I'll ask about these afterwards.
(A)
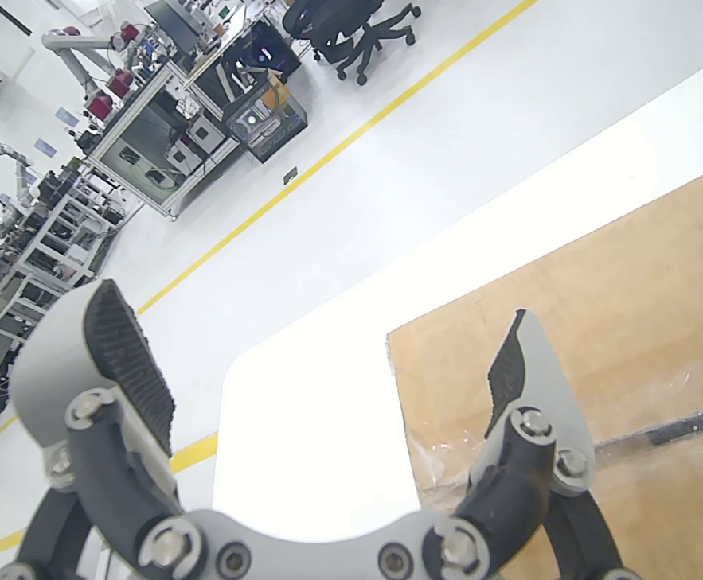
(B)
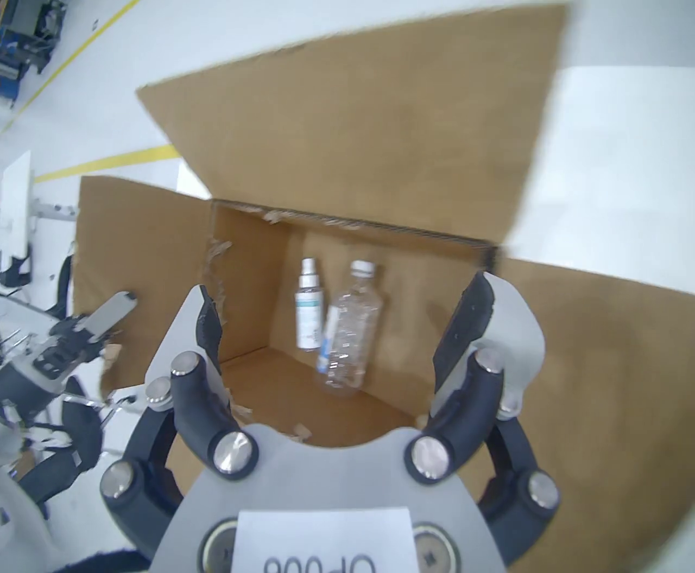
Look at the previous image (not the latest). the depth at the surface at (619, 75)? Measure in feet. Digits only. 4.5
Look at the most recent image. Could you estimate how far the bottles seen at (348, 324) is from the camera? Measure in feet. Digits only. 1.1
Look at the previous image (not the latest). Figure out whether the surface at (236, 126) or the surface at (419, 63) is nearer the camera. surface at (419, 63)
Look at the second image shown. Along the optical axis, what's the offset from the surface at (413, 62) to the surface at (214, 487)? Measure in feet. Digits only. -0.2
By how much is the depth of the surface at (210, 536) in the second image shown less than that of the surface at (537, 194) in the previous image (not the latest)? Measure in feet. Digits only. 1.5
